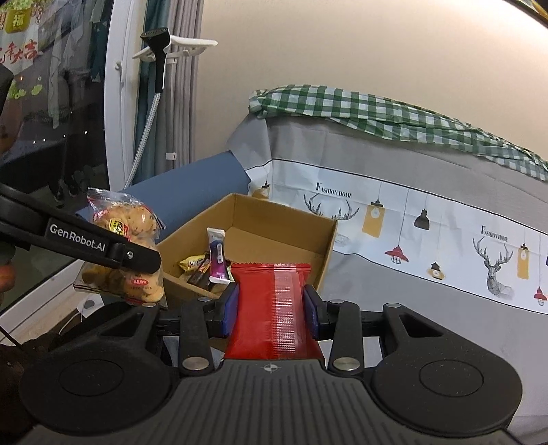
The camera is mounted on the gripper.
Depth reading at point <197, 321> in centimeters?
8.1 cm
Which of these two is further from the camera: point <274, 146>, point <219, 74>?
Point <219, 74>
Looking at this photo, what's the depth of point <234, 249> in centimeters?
60.6 cm
